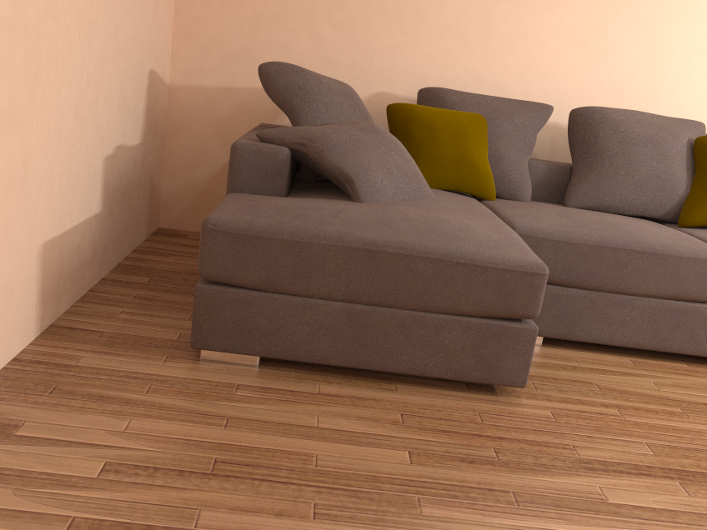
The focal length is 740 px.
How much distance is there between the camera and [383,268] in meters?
2.64

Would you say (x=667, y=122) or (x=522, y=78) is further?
(x=522, y=78)

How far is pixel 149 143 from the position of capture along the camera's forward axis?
13.7 feet

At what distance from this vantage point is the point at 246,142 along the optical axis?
3200 mm

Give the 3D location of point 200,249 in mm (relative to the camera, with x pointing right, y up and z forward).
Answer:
(-546, 55, 2625)

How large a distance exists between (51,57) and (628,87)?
3417 mm

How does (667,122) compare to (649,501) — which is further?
(667,122)

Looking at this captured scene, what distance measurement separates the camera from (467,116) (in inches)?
160

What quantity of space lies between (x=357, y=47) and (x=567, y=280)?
201cm

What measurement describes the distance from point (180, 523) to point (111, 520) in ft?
0.53

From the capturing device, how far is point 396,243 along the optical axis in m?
2.64

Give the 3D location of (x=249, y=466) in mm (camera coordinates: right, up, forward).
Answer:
(-293, -568, 2076)

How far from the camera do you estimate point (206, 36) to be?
14.5 ft

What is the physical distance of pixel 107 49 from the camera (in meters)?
3.19

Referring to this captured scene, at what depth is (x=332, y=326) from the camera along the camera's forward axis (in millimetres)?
2697

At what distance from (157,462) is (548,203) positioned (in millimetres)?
2807

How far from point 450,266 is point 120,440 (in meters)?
1.26

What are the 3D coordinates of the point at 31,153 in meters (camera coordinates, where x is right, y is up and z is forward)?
(-1.09, 0.38, 2.48)

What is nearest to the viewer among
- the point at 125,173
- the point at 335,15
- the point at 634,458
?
the point at 634,458

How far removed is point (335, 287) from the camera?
266 cm

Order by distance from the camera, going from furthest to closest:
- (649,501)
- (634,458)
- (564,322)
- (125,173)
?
(125,173)
(564,322)
(634,458)
(649,501)

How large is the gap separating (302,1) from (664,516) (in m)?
3.43

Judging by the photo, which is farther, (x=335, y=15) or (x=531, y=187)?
(x=335, y=15)
